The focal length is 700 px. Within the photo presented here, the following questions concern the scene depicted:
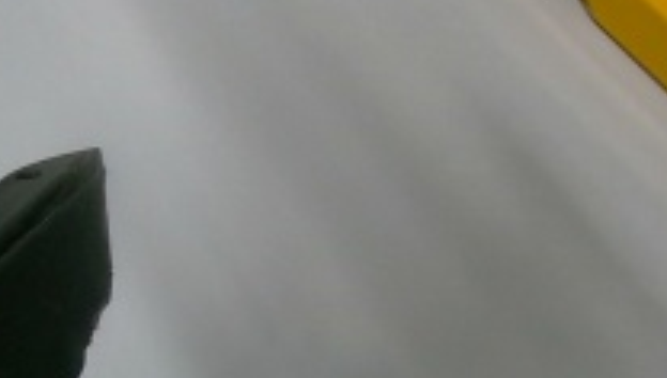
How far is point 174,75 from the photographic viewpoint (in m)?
0.222

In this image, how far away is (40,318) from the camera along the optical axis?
76mm

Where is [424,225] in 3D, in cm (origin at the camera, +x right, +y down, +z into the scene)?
(2.7, 1.1, 20.6)

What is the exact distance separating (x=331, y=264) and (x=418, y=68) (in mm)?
73

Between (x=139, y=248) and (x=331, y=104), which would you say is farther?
(x=331, y=104)

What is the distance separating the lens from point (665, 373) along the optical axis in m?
0.193

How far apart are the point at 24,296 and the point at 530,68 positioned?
0.630 ft

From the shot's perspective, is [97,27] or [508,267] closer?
[508,267]

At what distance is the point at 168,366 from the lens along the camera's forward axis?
18.6cm

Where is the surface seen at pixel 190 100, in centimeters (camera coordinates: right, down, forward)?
(-4.5, -2.8, 21.8)

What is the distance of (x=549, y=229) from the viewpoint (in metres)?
0.208

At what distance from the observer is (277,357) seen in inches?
7.44

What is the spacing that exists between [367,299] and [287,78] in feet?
0.248

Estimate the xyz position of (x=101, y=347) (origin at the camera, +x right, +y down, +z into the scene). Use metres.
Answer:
(-0.062, 0.042, 0.188)

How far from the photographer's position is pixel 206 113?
217 millimetres

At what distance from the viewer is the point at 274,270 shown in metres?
0.198

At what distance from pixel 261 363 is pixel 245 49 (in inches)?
3.97

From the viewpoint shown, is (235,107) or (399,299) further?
(235,107)

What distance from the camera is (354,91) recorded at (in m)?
0.223

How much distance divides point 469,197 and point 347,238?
0.129ft
